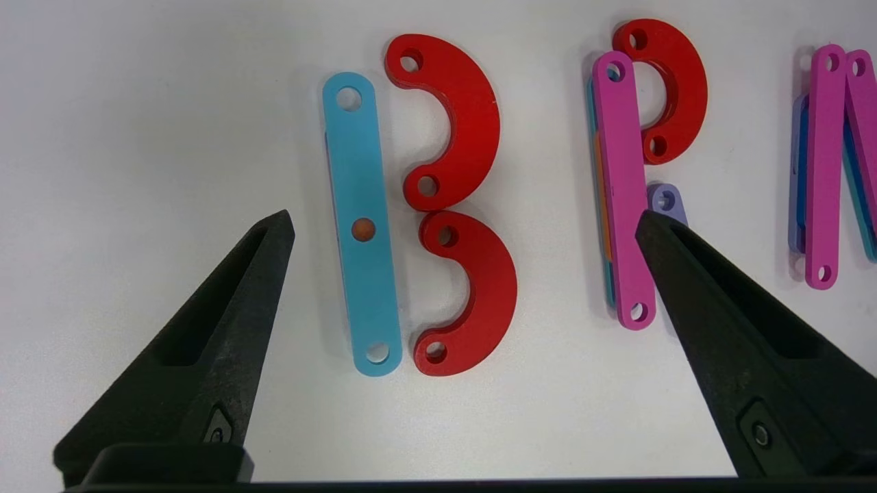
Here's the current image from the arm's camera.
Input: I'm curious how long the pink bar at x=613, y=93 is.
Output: approximately 130 millimetres
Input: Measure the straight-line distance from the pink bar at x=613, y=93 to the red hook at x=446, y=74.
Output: approximately 78 millimetres
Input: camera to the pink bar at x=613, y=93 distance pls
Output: approximately 199 millimetres
